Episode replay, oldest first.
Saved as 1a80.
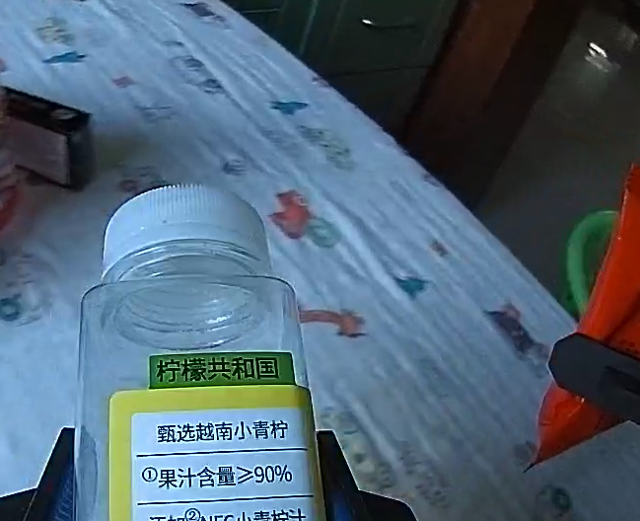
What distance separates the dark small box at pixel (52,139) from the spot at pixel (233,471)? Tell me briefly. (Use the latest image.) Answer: approx 23.8 cm
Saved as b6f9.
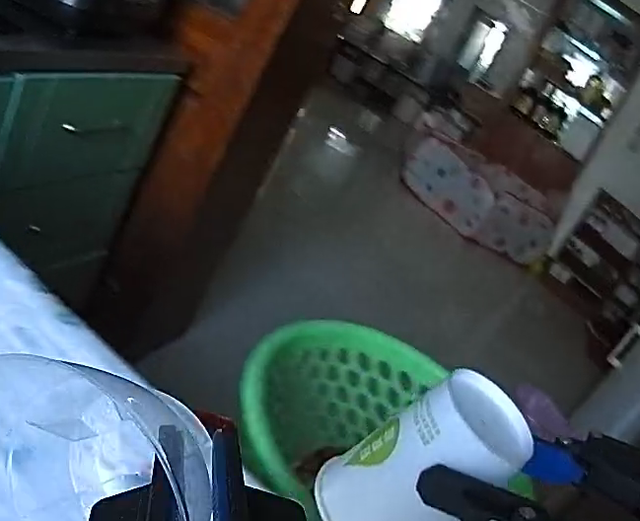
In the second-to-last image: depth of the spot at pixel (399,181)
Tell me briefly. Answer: Estimated at 39.9 cm.
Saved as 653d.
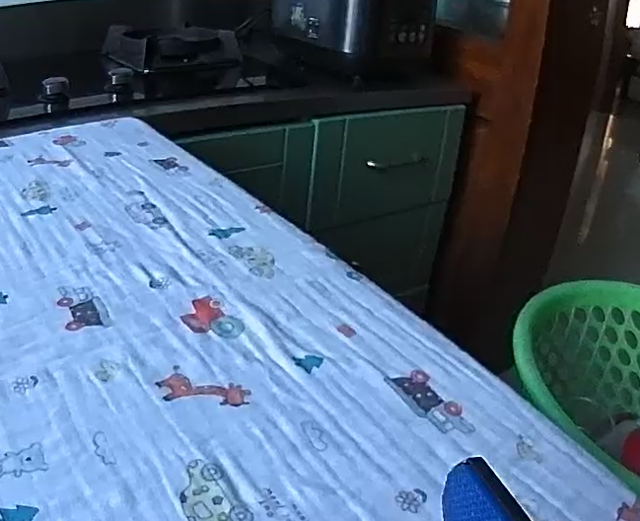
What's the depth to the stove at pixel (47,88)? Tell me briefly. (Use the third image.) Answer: 80.9 cm from the camera.
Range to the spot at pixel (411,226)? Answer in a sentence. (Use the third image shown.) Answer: It's roughly 126.2 cm from the lens.
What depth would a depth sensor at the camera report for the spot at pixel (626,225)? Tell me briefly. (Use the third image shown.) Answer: 275.4 cm.
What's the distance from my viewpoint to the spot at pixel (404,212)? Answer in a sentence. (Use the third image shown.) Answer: I'd estimate 122.8 cm.
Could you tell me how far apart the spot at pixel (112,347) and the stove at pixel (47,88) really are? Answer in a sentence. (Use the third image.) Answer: They're about 62.7 cm apart.
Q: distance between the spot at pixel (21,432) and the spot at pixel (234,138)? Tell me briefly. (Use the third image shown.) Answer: Close to 68.7 cm.
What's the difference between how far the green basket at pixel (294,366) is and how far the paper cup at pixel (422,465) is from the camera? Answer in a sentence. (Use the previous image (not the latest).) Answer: The green basket at pixel (294,366) is 27.9 cm farther back.
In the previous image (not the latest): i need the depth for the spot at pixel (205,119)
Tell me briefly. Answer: Approximately 116.6 cm.
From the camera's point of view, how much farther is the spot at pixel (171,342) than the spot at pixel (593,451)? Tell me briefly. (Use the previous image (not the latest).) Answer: Approximately 134.2 cm.
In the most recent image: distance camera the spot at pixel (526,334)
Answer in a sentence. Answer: It's about 43.0 cm away.
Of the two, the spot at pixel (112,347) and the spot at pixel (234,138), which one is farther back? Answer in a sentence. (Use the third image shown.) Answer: The spot at pixel (234,138) is the more distant one.
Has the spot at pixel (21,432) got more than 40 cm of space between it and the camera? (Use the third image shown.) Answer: No
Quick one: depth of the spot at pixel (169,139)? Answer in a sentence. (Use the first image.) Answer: The depth is 35.6 cm.
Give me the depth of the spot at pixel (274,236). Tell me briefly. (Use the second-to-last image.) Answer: Depth: 251.3 cm.
